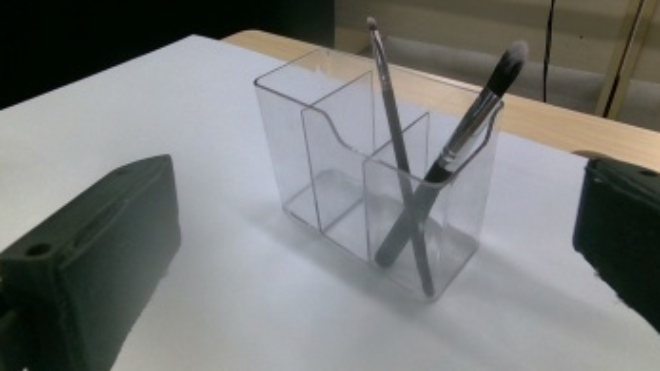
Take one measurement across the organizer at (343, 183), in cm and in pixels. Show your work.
Actual size ≈ 12.9 cm
Opposite edges: (269, 143), (484, 203)
Apparent size = sqrt((484 - 269)^2 + (203 - 143)^2) = 223 px
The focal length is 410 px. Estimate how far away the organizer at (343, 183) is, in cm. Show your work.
Distance = focal length * actual size / apparent size = 410 * 12.9 / 223 = 23.7 cm
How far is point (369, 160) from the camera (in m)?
0.197
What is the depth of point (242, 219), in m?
0.292
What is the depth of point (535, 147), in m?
0.330
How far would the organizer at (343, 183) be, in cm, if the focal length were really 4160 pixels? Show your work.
Distance = focal length * actual size / apparent size = 4160 * 12.9 / 223 = 240.6 cm
